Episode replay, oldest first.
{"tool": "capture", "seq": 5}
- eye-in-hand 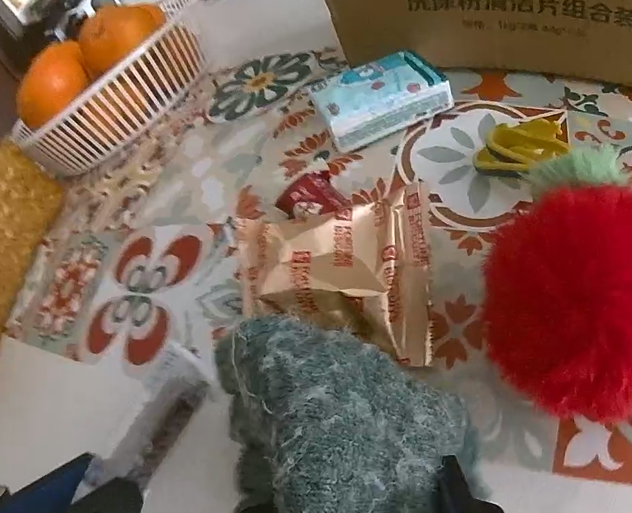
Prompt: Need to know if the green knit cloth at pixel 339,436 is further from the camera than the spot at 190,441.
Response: no

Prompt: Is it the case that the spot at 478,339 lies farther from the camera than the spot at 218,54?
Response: no

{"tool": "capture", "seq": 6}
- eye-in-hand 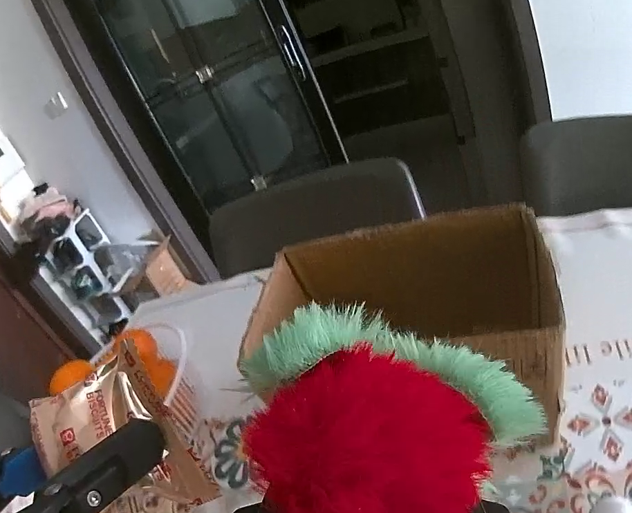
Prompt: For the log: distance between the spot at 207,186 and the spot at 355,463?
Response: around 181.3 cm

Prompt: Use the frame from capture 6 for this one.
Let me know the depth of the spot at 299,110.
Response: around 150.8 cm

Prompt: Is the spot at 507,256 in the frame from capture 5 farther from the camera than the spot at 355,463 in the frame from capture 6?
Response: yes

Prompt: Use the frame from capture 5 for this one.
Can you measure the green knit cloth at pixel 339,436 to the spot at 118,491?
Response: around 9.1 cm

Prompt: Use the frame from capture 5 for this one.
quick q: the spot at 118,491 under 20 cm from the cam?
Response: yes

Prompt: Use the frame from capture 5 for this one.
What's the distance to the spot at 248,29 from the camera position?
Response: around 43.9 cm

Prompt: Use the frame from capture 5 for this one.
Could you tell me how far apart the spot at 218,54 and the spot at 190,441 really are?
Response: around 39.2 cm

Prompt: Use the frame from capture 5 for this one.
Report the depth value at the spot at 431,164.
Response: around 21.8 cm

